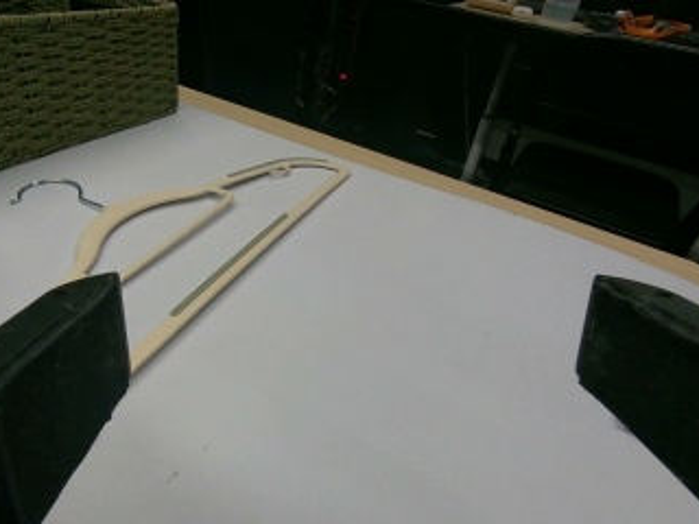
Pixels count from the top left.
What distance is the hook at (73,184) from the camera at (m)?

0.391

What distance is the spot at pixel (359,153) from the camera at (m)?

0.573

What distance is the spot at pixel (483,108) from the camera at (m)?

1.795

What distance is the spot at pixel (560,199) from the camera at (m)?

1.106

What distance is the spot at pixel (110,376) from the camera at (m)?

0.077

